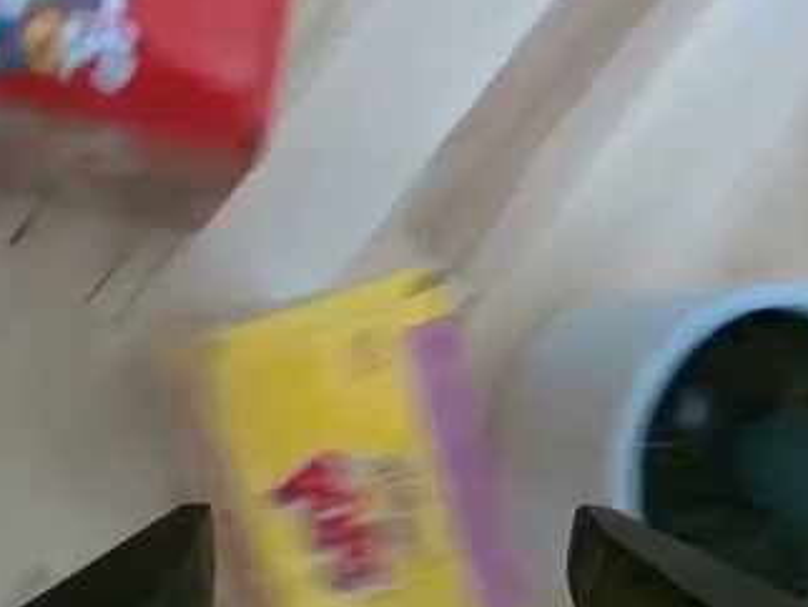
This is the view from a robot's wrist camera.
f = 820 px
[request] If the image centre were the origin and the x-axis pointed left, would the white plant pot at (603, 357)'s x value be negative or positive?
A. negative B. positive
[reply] A
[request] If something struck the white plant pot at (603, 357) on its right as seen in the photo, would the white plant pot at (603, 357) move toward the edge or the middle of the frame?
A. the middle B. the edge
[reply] A
